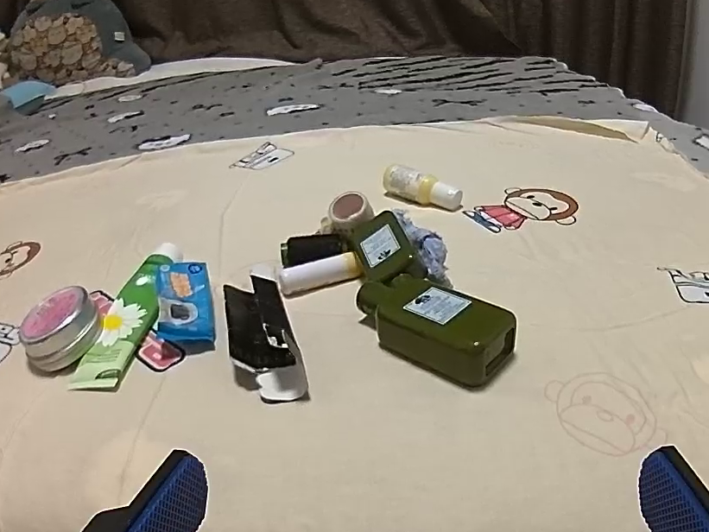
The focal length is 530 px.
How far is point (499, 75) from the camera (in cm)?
115.2
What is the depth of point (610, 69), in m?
1.657
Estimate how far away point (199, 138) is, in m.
0.756
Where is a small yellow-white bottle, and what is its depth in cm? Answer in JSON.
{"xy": [421, 183], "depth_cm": 51.3}
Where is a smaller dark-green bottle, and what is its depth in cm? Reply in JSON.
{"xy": [382, 243], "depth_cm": 39.1}
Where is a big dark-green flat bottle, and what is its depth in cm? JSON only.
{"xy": [447, 332], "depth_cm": 30.4}
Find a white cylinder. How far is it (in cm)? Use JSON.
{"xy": [318, 269], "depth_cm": 40.1}
